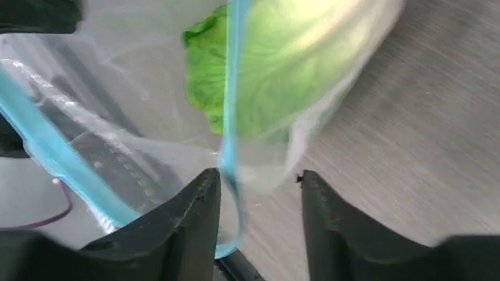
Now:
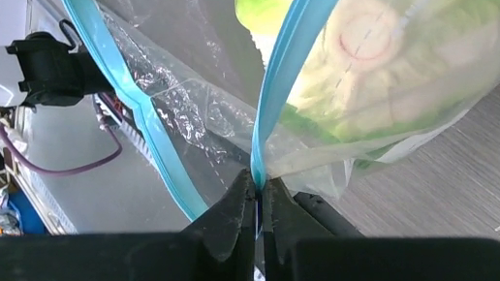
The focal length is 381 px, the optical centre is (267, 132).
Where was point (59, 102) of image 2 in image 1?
[14, 154]
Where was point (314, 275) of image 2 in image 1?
on the gripper
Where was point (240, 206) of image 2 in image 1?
on the gripper
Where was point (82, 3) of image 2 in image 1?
moved
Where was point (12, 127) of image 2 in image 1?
out of view
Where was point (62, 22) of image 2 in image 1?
hidden
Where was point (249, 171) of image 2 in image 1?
on the gripper
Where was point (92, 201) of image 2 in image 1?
hidden
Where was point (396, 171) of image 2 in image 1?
hidden
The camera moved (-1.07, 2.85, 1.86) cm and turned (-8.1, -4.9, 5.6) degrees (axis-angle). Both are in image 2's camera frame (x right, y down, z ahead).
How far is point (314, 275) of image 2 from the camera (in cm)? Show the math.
Match in image 1: it moves with the camera, so can't triangulate
Estimated depth ≈ 3.3 cm
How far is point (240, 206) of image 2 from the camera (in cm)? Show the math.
Match in image 1: it moves with the camera, so can't triangulate
Estimated depth ≈ 10.1 cm
